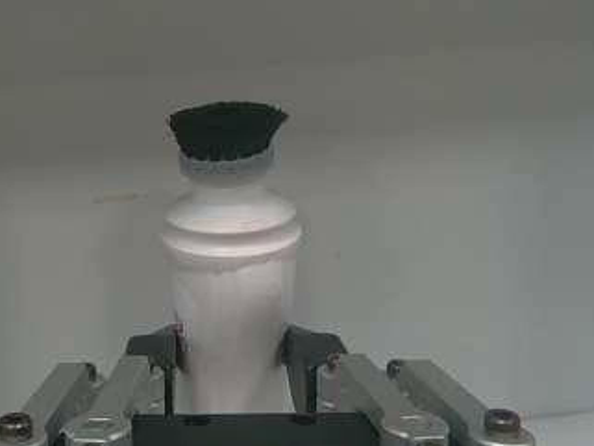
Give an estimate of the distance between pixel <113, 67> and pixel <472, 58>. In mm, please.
~126 mm
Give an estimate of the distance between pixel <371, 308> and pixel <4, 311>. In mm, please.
~138 mm
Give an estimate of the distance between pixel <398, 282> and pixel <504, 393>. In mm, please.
~74 mm
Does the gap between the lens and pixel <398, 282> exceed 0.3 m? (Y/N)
N
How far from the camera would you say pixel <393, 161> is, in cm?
~24.3 cm
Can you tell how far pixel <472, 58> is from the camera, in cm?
~23.8 cm
